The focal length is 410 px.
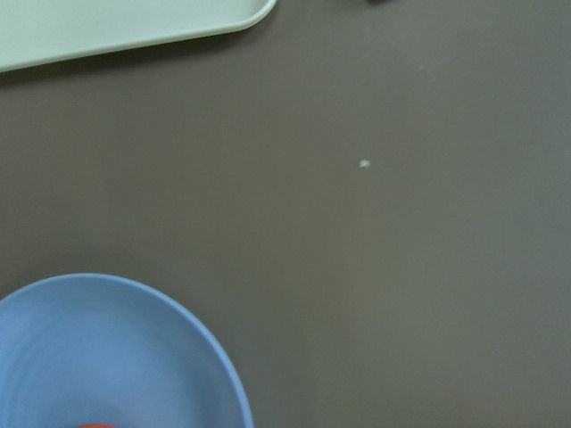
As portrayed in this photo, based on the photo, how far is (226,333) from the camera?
282mm

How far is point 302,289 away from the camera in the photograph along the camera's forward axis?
0.277 meters

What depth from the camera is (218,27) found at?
27.7cm

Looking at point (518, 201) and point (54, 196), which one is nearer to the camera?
point (518, 201)

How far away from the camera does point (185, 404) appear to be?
28.2 cm

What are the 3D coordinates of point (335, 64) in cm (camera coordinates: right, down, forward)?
(3.2, -9.9, 27.7)

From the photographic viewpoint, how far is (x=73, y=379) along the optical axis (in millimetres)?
293

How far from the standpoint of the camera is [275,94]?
11.09 inches

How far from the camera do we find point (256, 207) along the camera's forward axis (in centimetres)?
28.2

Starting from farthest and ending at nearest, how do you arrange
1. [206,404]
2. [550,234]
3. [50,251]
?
1. [50,251]
2. [206,404]
3. [550,234]

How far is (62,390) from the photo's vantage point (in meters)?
0.294

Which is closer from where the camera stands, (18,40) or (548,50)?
(548,50)

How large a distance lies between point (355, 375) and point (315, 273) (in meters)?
0.072

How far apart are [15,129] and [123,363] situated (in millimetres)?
190

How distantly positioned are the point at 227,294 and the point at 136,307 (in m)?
0.062

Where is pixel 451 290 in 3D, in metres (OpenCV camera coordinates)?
(0.105, 0.050, 0.264)

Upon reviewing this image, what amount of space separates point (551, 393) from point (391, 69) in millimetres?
229

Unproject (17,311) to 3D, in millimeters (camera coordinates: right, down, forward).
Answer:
(-183, 67, 280)

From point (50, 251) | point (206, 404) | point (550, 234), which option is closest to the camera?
point (550, 234)

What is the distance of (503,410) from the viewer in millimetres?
258

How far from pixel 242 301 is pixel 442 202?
148 millimetres

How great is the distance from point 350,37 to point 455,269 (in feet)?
0.550
